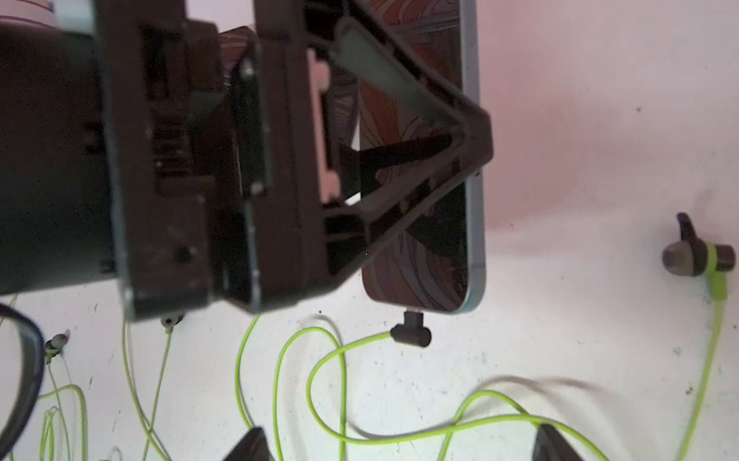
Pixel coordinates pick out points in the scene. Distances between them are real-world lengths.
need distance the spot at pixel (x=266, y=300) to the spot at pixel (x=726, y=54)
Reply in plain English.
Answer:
The distance of the spot at pixel (x=266, y=300) from the spot at pixel (x=726, y=54) is about 21.8 cm.
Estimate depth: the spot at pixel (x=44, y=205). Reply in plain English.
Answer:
In this image, the depth of the spot at pixel (x=44, y=205) is roughly 9.1 cm.
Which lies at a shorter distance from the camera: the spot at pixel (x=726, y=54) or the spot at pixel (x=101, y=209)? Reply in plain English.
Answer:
Comparing how far the spot at pixel (x=726, y=54) and the spot at pixel (x=101, y=209) are from the camera, the nearer is the spot at pixel (x=101, y=209).
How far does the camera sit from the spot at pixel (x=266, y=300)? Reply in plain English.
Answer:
Measured from the camera, the spot at pixel (x=266, y=300) is 8.4 cm away.
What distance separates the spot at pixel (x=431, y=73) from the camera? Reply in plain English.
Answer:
The picture puts the spot at pixel (x=431, y=73) at a depth of 12.0 cm.
